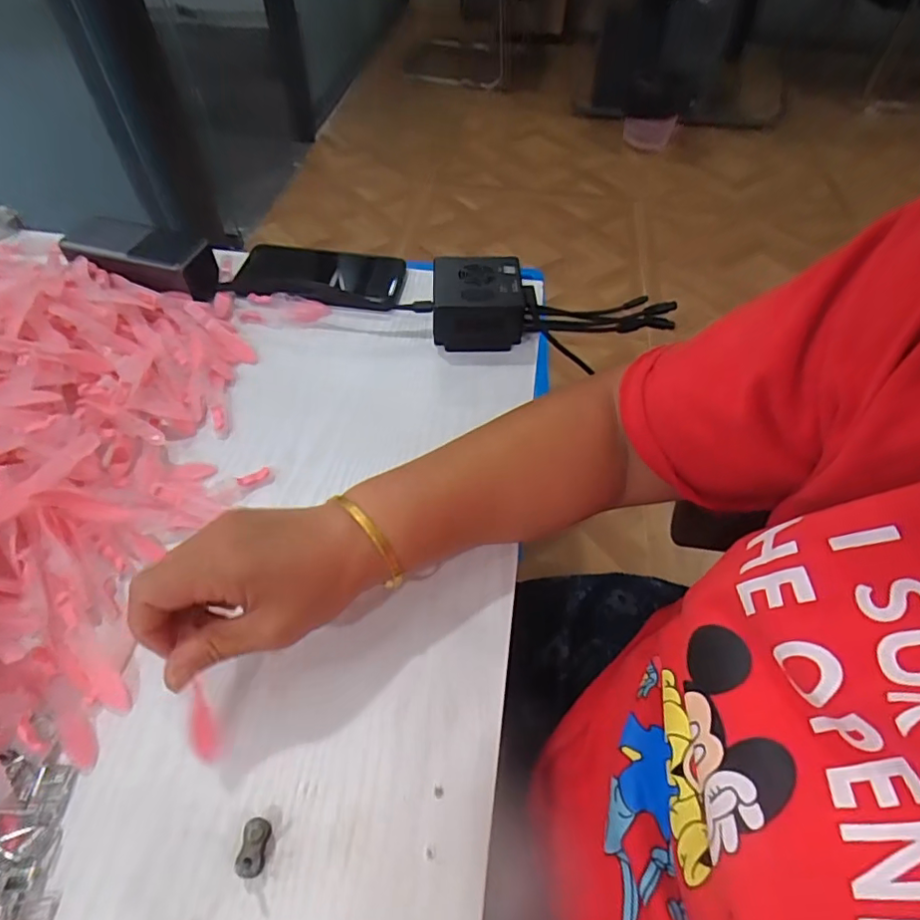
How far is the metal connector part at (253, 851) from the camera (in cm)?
27.2
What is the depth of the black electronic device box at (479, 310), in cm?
49.8
